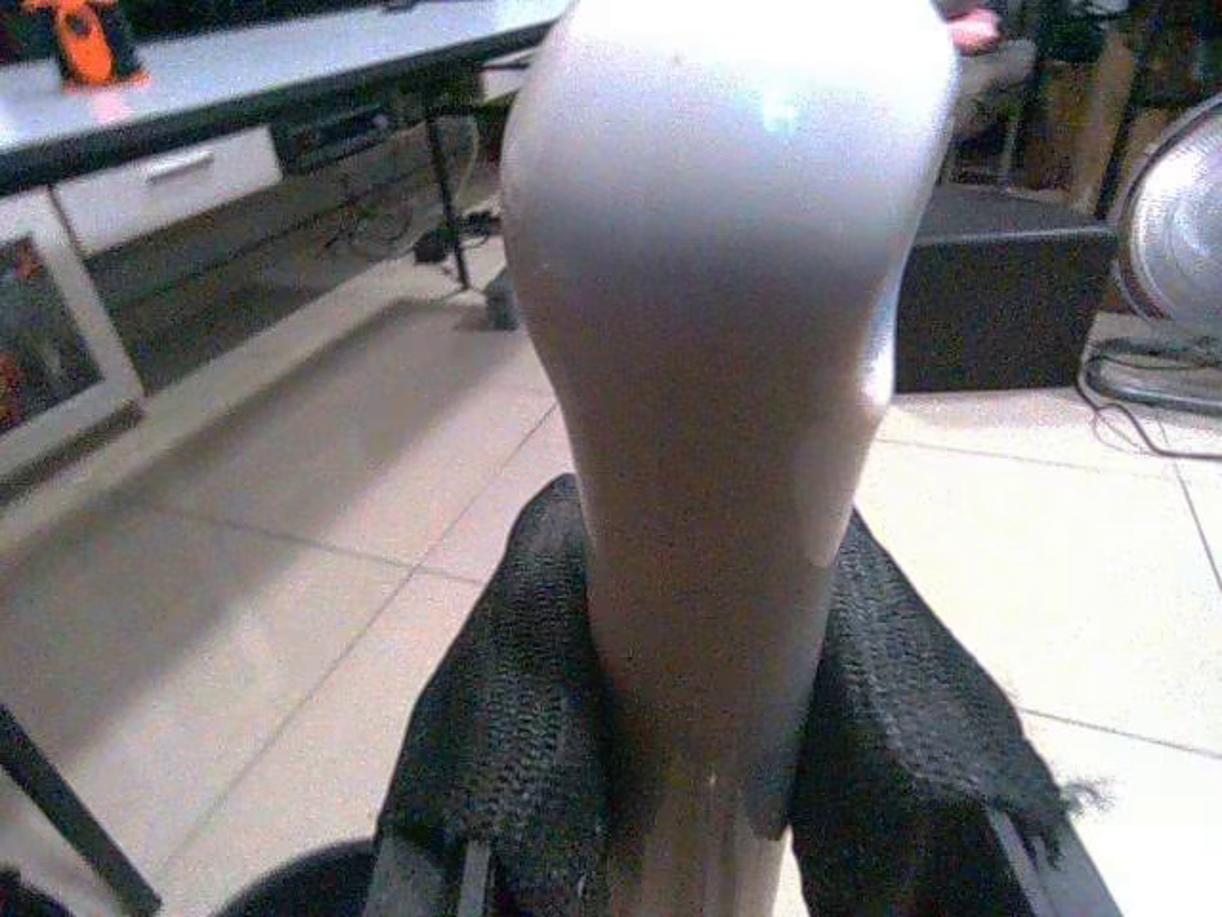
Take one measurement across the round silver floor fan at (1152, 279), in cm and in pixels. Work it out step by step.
Actual size ≈ 39.6 cm
Edges: (1152, 144), (1152, 404)
Size in the image = 404 - 144 = 260 px
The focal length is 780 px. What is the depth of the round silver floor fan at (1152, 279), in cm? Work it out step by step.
Distance from the camera = focal length * actual size / size in the image = 780 * 39.6 / 260 = 118.8 cm
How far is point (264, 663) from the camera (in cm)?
95.5
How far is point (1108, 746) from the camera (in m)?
0.790
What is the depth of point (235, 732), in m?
0.882
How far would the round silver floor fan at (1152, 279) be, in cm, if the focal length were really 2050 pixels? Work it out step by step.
Distance from the camera = focal length * actual size / size in the image = 2050 * 39.6 / 260 = 312.2 cm
